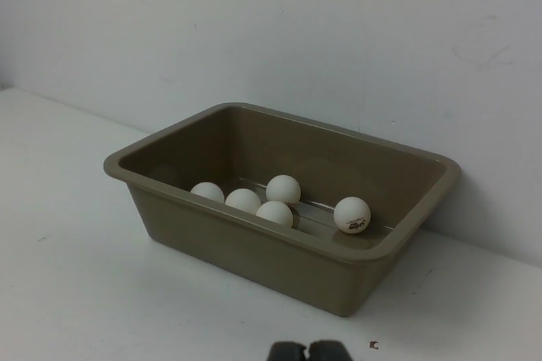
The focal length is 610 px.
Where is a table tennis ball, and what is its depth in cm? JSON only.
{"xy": [351, 209], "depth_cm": 66.1}
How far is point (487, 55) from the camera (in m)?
0.577
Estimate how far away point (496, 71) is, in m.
0.580
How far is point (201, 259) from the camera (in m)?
0.630
